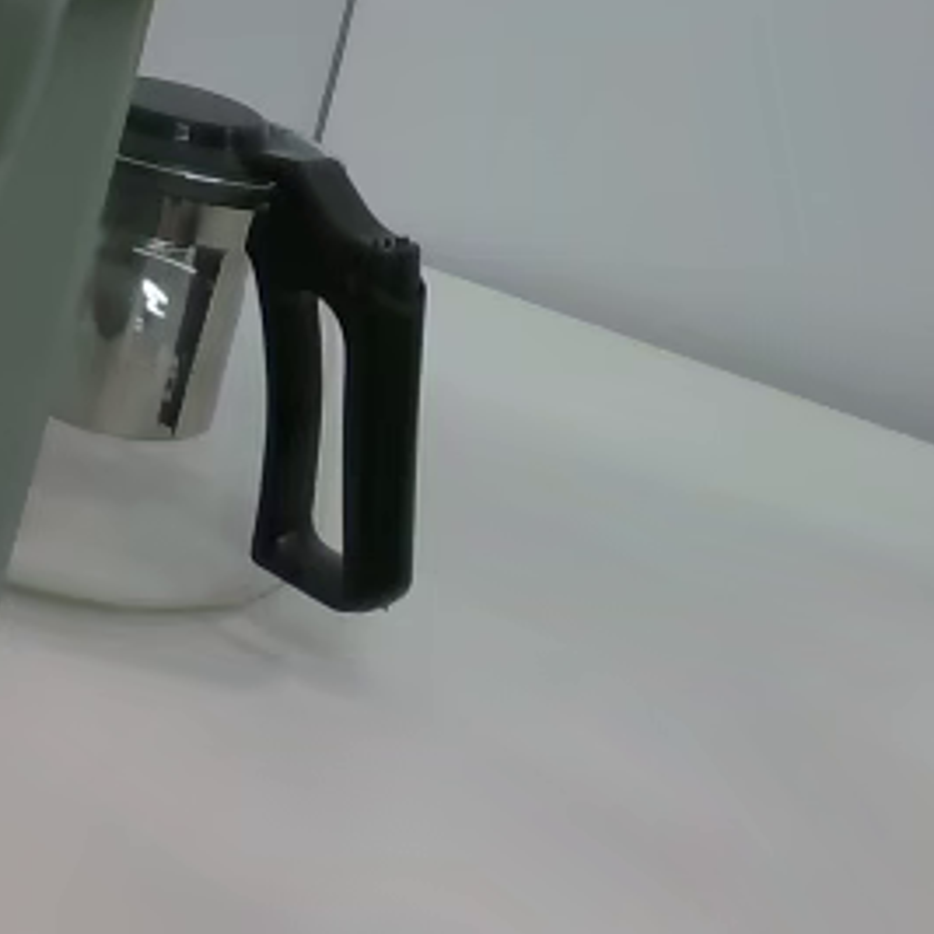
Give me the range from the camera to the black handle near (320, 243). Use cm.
About 49.7 centimetres.

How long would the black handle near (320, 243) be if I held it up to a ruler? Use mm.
I'd put the black handle near (320, 243) at 107 millimetres.

